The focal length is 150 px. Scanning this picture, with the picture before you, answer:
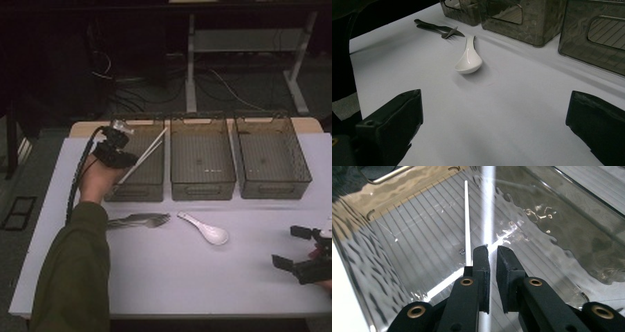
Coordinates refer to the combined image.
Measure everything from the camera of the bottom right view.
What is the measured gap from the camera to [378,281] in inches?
4.77

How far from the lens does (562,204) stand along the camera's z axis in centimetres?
13.4

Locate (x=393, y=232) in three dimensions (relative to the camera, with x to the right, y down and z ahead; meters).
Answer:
(-0.112, -0.022, 0.197)

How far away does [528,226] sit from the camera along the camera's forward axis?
0.189 metres

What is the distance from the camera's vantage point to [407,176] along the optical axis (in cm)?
20.3

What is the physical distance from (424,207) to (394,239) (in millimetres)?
58

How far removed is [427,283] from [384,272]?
0.148ft

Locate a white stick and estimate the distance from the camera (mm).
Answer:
(467, 225), 194 mm

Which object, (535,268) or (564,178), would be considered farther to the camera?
(535,268)

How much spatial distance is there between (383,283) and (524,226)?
0.163 m

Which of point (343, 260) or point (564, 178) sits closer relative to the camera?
point (343, 260)

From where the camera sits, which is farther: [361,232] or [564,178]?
[361,232]

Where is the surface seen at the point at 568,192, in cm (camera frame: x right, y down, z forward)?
(7.7, -4.9, 12.7)

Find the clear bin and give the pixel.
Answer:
(556, 225)

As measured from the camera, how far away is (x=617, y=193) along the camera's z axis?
207 millimetres

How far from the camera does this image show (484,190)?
0.700ft

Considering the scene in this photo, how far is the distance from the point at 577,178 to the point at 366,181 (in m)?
0.286

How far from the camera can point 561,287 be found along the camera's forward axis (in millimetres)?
163

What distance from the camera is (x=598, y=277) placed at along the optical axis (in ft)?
0.543
